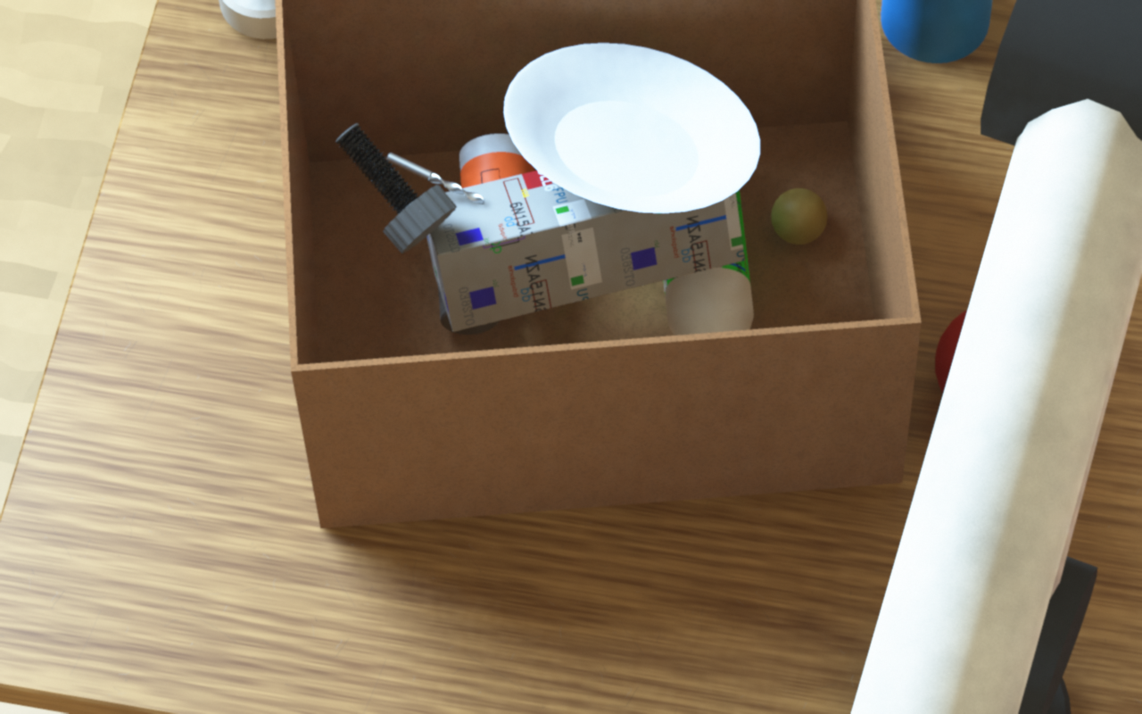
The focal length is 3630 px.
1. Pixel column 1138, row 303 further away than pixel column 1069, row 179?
Yes
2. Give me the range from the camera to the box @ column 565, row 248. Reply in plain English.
In camera coordinates, the box @ column 565, row 248 has a depth of 7.9 ft.
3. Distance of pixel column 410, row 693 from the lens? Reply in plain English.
Pixel column 410, row 693 has a depth from the camera of 7.9 ft.
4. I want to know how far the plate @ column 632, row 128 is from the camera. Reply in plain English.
In this image, the depth of the plate @ column 632, row 128 is roughly 8.0 ft.
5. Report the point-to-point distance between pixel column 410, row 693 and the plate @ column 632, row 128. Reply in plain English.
As the crow flies, pixel column 410, row 693 to the plate @ column 632, row 128 is 1.3 ft.
